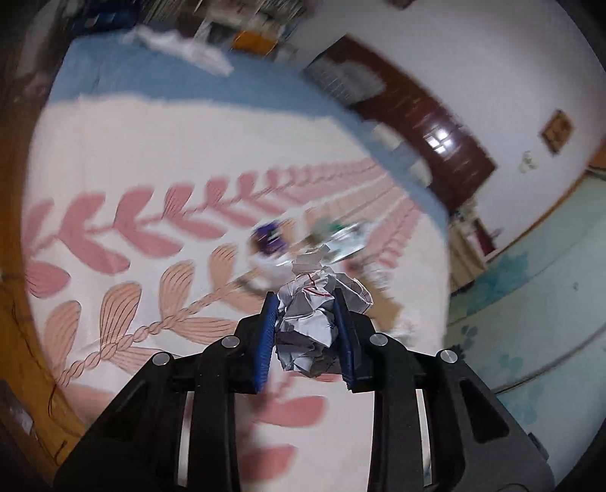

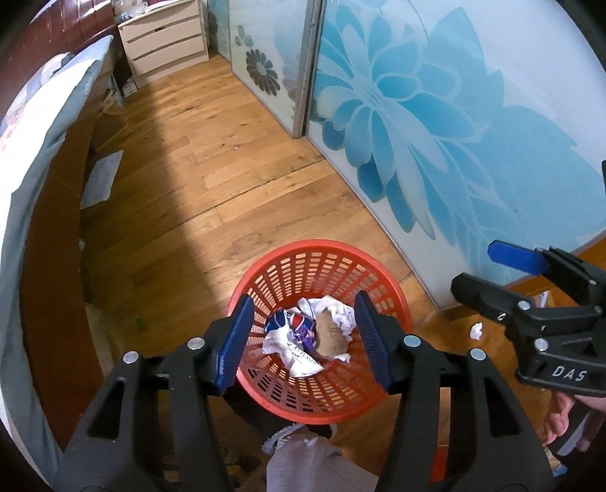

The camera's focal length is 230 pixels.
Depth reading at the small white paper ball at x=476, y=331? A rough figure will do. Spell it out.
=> Fifty-one centimetres.
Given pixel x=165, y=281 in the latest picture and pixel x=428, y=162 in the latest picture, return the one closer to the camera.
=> Pixel x=428, y=162 in the latest picture.
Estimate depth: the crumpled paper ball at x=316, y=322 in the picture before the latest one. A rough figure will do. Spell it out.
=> Ten centimetres.
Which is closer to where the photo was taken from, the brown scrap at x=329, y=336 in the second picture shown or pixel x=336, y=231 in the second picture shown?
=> The brown scrap at x=329, y=336 in the second picture shown.
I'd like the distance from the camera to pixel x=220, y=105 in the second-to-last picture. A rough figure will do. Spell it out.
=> Fifty-two centimetres.
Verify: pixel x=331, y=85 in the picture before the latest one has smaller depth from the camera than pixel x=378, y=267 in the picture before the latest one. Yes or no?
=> No.
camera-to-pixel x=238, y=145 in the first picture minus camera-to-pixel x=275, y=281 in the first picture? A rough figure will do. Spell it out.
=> Fifteen centimetres.
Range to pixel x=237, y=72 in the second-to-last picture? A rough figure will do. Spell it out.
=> Seventy-nine centimetres.
